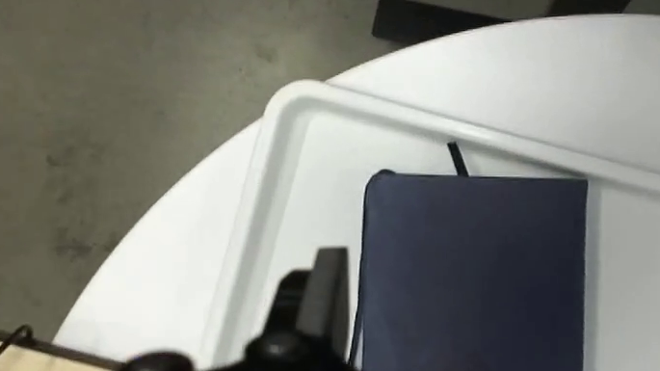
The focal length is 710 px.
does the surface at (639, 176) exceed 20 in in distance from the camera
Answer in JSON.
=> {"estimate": false}
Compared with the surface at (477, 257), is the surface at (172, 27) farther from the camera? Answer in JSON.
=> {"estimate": true}
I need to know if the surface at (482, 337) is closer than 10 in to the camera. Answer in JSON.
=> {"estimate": false}
